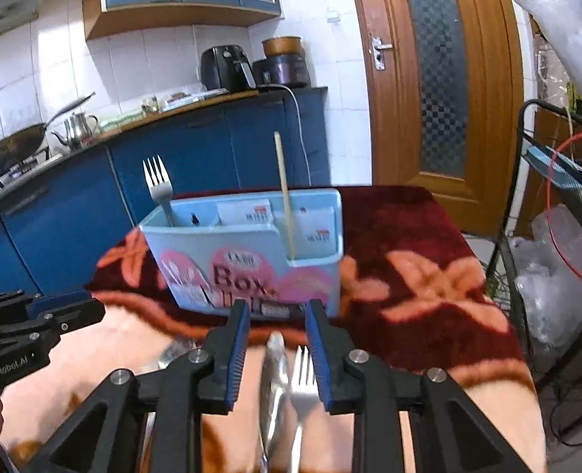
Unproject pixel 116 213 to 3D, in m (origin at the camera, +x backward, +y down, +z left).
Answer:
(-0.669, -0.071, 0.525)

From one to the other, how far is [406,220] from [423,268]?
4.49 inches

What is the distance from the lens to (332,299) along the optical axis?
0.793 feet

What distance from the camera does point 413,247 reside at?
321mm

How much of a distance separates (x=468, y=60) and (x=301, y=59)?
2.991ft

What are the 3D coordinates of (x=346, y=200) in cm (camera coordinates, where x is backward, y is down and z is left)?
(-45.9, -6.4, -9.9)

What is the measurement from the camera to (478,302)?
231 mm

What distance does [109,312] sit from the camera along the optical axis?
269mm

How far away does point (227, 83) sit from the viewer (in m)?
1.076

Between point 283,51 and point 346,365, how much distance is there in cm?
153.8

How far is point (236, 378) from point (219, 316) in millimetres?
195

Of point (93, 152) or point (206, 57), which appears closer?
point (93, 152)

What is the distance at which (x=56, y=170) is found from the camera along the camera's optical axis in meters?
0.478

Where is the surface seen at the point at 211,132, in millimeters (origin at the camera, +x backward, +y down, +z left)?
(-886, -383, 287)

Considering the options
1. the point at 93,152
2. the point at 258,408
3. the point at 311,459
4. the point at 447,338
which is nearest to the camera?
the point at 311,459

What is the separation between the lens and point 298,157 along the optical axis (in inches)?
53.37

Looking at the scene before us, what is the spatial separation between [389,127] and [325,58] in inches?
22.19

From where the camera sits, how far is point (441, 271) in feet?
0.902

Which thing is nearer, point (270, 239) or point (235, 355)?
point (235, 355)

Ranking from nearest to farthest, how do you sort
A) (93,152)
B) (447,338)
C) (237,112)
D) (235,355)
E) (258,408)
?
1. (235,355)
2. (258,408)
3. (447,338)
4. (93,152)
5. (237,112)

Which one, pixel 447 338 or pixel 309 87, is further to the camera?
pixel 309 87

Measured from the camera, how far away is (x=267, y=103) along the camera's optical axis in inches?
42.34

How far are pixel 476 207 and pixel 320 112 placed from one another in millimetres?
1050
